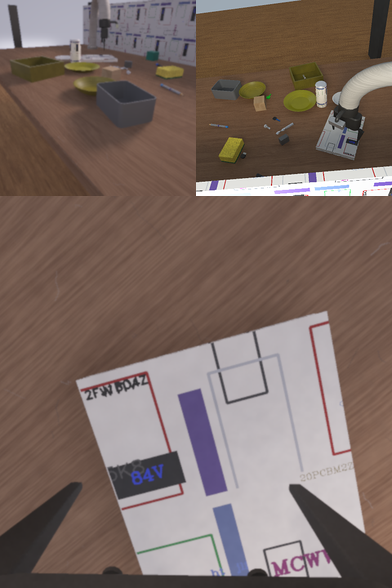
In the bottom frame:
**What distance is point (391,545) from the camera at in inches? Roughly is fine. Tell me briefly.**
The camera sees point (391,545) at a depth of 9 inches.

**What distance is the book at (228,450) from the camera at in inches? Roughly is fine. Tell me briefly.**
The camera sees the book at (228,450) at a depth of 7 inches.

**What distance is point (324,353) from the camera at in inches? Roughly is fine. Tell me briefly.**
The camera sees point (324,353) at a depth of 7 inches.

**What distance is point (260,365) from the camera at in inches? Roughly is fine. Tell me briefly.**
The camera sees point (260,365) at a depth of 7 inches.

